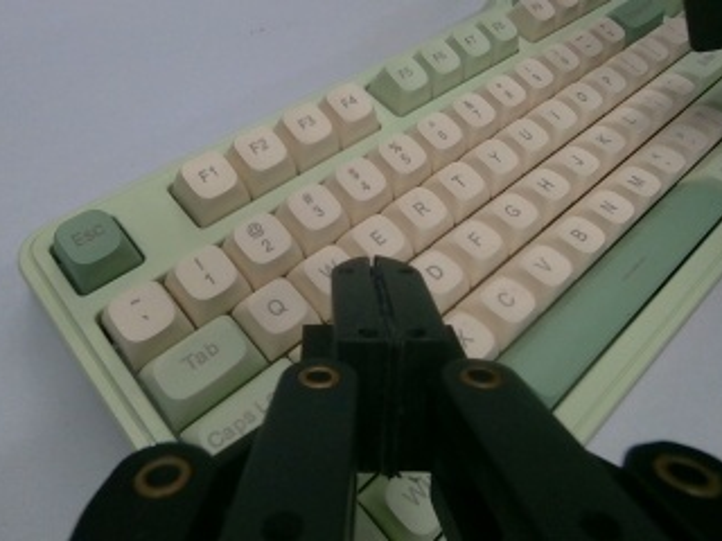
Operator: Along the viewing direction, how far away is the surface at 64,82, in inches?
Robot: About 8.5 in
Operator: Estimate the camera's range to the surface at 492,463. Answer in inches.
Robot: About 2.1 in
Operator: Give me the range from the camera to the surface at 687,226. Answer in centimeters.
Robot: About 17.1 cm
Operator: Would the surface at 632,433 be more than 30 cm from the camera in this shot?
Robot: No
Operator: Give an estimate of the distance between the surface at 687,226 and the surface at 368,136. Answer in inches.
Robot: About 4.3 in
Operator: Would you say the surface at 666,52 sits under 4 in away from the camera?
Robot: No
